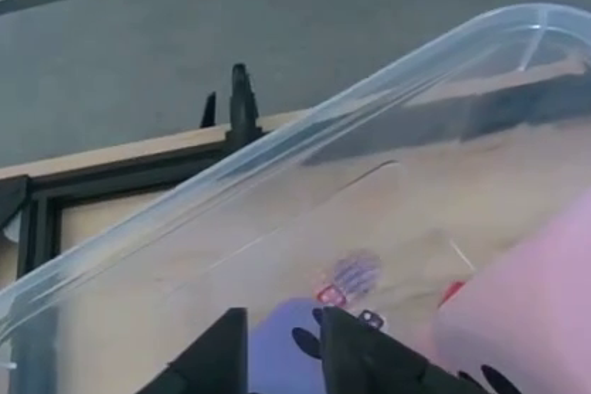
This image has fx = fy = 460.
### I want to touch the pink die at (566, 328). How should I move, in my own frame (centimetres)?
6.6 right, then 0.0 down, then 0.1 back

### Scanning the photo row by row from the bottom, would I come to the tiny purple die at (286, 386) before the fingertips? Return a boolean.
true

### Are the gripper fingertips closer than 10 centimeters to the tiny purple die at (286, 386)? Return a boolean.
true

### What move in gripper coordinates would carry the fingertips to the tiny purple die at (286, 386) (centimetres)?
0.5 right, then 5.2 down, then 4.7 forward

